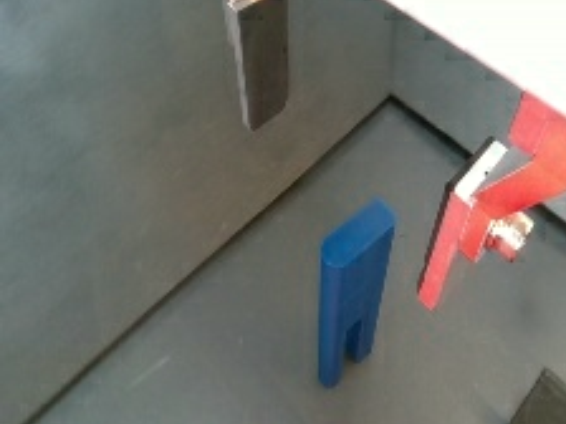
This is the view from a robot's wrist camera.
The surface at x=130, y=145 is 66 millimetres above the table.
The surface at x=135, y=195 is 49 millimetres above the table.
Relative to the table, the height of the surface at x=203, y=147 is 48 millimetres.
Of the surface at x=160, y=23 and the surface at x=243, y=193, the surface at x=243, y=193 is lower.
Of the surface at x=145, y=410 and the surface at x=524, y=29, the surface at x=145, y=410 is lower.
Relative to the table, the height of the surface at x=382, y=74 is 22 millimetres.
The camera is 243 millimetres above the table.
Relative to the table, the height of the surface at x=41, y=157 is 80 millimetres.
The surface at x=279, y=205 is 0 millimetres above the table.
